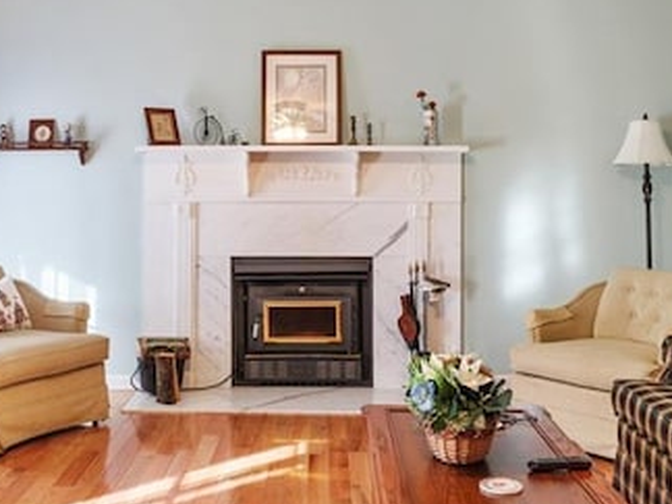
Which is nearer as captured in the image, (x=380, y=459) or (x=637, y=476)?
(x=380, y=459)

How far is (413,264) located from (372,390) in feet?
2.69

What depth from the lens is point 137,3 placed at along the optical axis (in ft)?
16.2

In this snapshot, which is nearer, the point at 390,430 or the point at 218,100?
the point at 390,430

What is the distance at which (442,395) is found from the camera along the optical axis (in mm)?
2419

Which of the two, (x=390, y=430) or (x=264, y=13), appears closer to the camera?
(x=390, y=430)

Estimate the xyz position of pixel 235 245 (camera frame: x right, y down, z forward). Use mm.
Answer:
(-639, -43, 5059)

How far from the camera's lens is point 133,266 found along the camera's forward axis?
16.7 feet

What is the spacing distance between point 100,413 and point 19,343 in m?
0.60

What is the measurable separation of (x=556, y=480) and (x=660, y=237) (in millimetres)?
3213

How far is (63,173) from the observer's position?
5028 millimetres

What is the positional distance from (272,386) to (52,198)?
1839 mm

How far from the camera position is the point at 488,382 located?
246cm

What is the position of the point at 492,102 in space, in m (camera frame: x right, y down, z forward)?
(0.99, -0.95, 5.06)

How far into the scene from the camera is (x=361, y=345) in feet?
16.8

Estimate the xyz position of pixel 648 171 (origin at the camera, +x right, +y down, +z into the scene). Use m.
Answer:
(1.91, -0.50, 4.97)

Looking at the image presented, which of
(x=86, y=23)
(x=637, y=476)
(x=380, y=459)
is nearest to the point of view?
(x=380, y=459)

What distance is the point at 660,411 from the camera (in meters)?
2.98

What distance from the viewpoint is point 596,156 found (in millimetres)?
5107

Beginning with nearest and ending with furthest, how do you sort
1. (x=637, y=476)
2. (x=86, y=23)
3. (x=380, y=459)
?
1. (x=380, y=459)
2. (x=637, y=476)
3. (x=86, y=23)

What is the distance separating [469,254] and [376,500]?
3.09 m

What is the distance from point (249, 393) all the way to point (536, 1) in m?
3.03

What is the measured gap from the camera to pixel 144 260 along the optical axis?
505 centimetres
